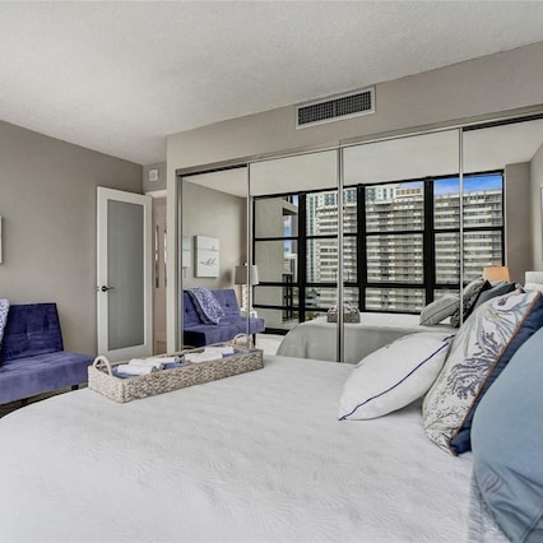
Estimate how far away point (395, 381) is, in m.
1.360
